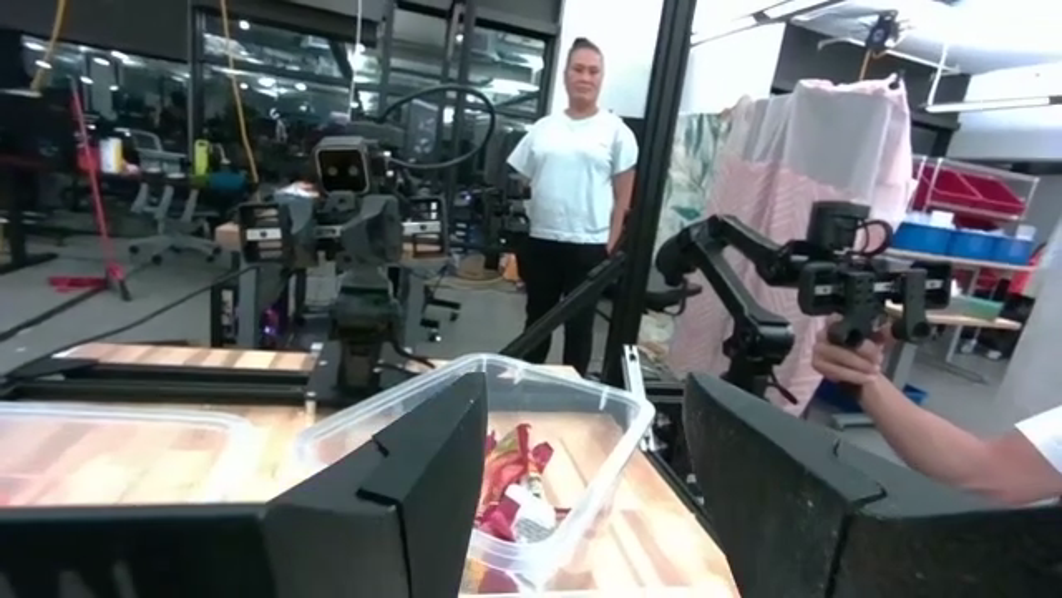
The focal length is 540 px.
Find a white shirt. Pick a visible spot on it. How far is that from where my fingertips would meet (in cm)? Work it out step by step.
Where the fingertips would meet: at (585, 397), depth ≈ 11.0 cm
White shirt: at (573, 151), depth ≈ 217.0 cm
Forward = object depth - fingertip depth = 217.0 - 11.0 = 206.0 cm
Right of the fingertips ≈ 14.0 cm
Down from the fingertips ≈ -63.3 cm
Distance = √(forward² + right² + down²) = √(206.0² + 14.0² + (-63.3)²) = 216.0 cm
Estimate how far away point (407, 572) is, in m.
0.059
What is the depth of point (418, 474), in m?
0.064
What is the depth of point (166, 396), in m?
0.660
